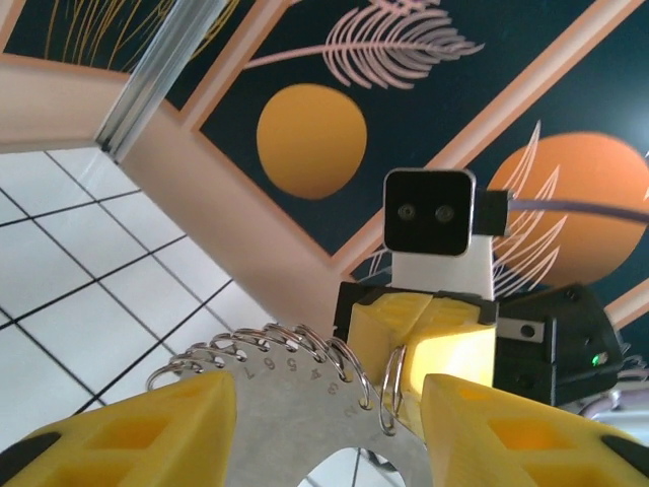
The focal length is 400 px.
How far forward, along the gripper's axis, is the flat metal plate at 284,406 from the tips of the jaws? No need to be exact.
2 cm forward.
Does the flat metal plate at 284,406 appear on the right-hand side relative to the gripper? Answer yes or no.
no
